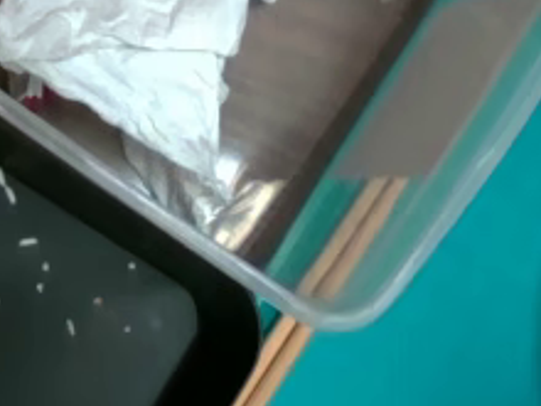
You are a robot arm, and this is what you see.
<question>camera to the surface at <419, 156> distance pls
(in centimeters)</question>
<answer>I'd say 24.9 centimeters.</answer>
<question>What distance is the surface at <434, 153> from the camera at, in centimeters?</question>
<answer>Maybe 24.4 centimeters.</answer>
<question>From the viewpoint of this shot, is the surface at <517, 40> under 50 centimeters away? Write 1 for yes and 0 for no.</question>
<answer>1</answer>
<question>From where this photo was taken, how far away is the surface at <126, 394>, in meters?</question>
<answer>0.286 meters.</answer>
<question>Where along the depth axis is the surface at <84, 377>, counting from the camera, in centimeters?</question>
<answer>About 28.1 centimeters from the camera.</answer>
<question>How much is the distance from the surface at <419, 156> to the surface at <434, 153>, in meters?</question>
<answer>Roughly 0.006 meters in a straight line.</answer>
